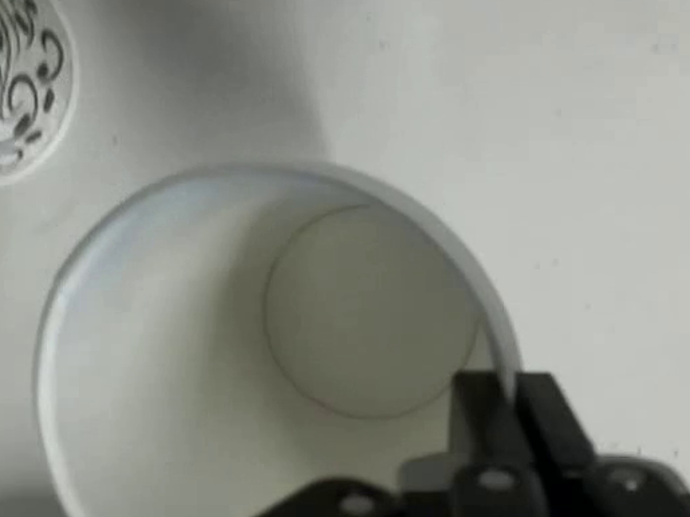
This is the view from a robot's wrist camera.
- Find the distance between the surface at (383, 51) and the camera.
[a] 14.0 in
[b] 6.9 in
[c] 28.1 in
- a
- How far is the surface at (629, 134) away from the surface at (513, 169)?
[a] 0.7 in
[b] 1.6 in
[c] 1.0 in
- b
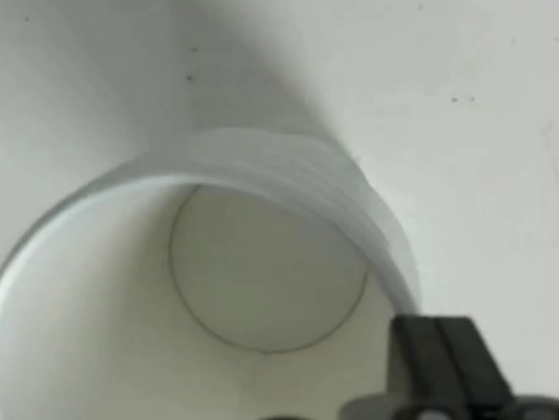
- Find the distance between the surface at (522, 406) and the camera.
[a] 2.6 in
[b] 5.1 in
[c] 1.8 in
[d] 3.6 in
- b
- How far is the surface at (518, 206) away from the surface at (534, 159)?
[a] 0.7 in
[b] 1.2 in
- a
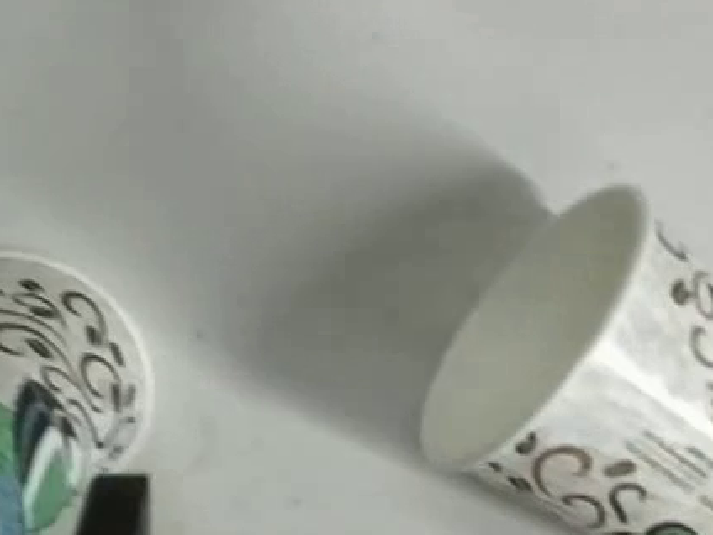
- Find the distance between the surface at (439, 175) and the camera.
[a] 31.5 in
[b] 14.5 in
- b
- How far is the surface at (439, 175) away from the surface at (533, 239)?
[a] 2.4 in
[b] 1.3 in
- b
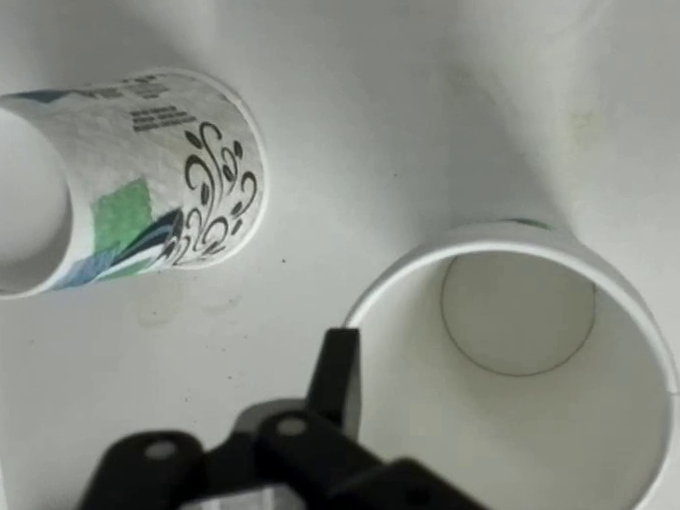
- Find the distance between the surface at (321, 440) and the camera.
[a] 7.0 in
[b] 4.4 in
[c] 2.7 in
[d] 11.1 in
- b
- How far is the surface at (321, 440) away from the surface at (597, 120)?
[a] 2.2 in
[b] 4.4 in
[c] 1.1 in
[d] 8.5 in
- d
